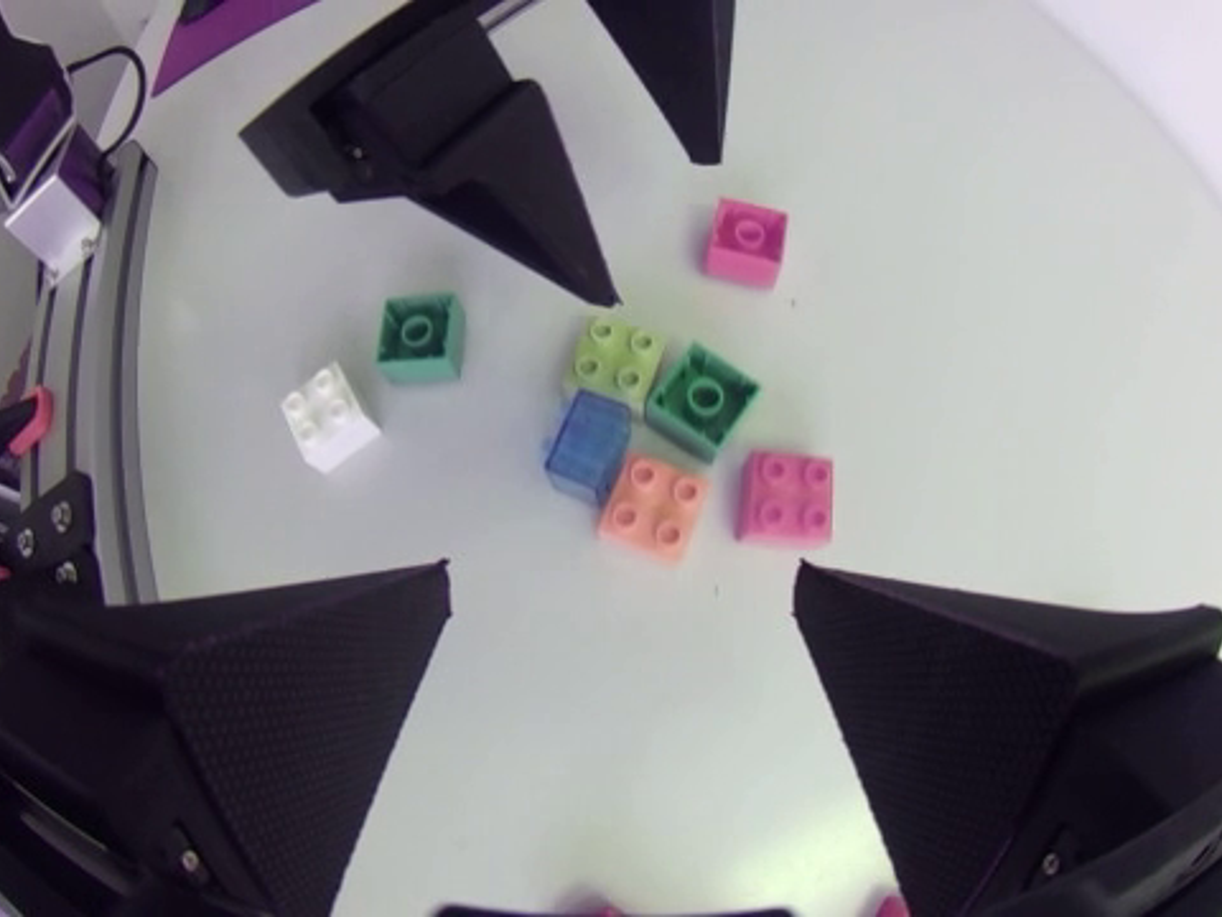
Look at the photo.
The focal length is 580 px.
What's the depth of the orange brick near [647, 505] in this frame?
7.8 inches
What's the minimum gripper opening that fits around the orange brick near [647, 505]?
1.2 inches
